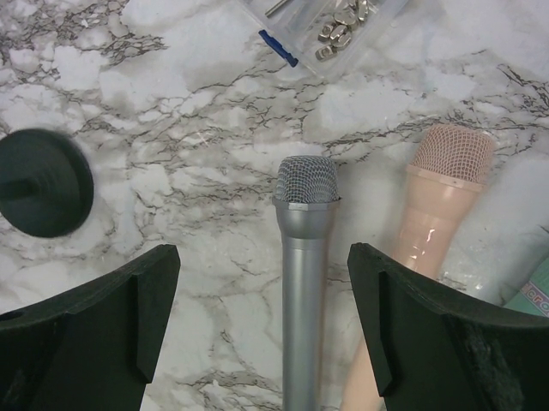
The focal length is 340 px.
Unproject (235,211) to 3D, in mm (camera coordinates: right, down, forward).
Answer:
(-35, 3, 289)

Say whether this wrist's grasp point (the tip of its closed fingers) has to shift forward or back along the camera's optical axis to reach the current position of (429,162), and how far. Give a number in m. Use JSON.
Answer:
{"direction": "forward", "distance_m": 0.053}

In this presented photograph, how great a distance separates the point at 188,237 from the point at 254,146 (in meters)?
0.103

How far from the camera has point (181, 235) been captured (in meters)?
0.308

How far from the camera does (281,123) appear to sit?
0.878 ft

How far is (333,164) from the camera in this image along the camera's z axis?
235mm

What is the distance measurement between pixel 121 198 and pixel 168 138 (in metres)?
0.078

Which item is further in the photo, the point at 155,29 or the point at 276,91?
the point at 155,29

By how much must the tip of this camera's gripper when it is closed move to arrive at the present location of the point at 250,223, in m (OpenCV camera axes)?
(-0.016, -0.006, 0.137)

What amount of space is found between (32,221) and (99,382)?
1.082 feet

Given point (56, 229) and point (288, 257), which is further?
point (56, 229)

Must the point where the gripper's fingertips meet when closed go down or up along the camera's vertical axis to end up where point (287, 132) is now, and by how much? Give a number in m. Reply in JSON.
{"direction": "up", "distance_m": 0.079}

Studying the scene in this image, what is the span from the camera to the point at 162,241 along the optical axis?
0.315 m

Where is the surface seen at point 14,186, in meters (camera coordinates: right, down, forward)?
(-0.259, -0.021, 0.327)

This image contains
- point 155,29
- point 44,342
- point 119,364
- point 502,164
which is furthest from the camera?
point 155,29

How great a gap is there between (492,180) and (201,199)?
0.226 metres

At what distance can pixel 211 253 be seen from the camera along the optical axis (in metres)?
0.301

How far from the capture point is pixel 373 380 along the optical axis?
242 millimetres

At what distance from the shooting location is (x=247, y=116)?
10.82 inches

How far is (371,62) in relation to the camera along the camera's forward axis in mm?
243

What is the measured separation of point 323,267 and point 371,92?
0.434ft

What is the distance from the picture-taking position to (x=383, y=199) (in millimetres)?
252

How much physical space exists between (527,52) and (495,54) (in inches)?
0.70

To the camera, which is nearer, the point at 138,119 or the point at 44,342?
the point at 44,342

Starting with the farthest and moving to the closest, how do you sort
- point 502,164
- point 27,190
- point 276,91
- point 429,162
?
point 27,190, point 276,91, point 502,164, point 429,162

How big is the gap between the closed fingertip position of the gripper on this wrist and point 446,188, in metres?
0.119

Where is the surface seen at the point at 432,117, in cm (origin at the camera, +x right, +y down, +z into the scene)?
(11.0, -6.3, 23.6)
